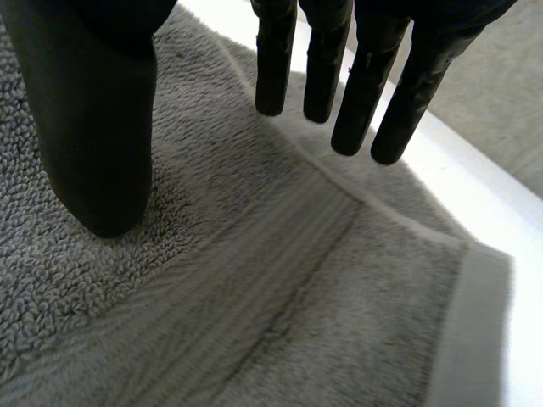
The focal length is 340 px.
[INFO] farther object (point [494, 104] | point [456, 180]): Point [494, 104].
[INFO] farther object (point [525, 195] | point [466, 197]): Point [525, 195].
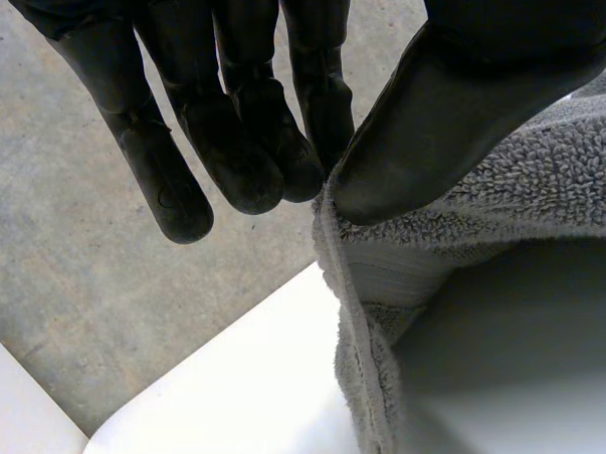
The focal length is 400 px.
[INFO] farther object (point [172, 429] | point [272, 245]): Point [272, 245].
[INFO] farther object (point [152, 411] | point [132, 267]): Point [132, 267].
